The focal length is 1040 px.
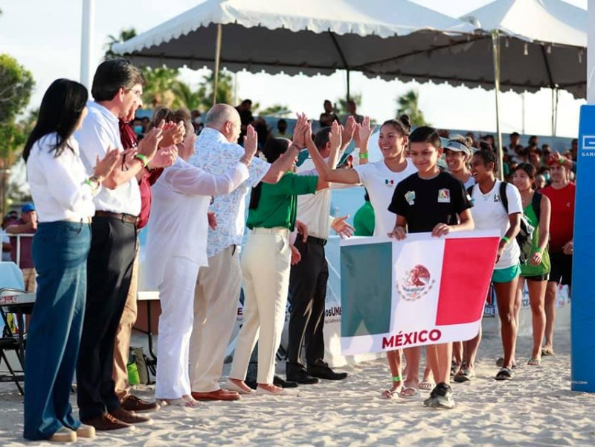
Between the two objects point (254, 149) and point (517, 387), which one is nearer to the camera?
point (254, 149)

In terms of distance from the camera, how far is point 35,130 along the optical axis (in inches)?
210

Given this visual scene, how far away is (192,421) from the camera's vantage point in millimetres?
6090

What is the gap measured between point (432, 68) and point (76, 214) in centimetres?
1809

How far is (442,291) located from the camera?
6797mm

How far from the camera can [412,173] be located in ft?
24.5

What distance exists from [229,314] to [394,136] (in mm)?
1712

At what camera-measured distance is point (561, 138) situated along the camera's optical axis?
23406 millimetres

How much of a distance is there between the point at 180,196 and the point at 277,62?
15.3 meters

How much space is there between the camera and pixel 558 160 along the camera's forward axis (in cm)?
1041

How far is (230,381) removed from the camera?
7672 millimetres

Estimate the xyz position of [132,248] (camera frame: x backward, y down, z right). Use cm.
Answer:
(-586, 14, -93)

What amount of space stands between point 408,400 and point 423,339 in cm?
61

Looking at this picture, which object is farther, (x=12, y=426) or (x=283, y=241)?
(x=283, y=241)

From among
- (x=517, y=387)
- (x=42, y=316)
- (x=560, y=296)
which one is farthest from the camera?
(x=560, y=296)

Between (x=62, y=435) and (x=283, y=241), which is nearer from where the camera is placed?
(x=62, y=435)

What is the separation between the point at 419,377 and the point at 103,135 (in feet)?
13.6

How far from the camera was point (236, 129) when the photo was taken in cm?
728

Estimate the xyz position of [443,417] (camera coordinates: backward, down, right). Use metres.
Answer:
(-6.27, 1.17, 0.88)

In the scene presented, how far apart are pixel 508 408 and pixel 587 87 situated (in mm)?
2493

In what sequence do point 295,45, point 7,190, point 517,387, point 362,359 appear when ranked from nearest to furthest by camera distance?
point 517,387 < point 362,359 < point 295,45 < point 7,190

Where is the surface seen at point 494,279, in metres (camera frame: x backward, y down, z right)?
(-8.66, 0.47, 1.64)

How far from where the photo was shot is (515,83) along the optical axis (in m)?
24.0
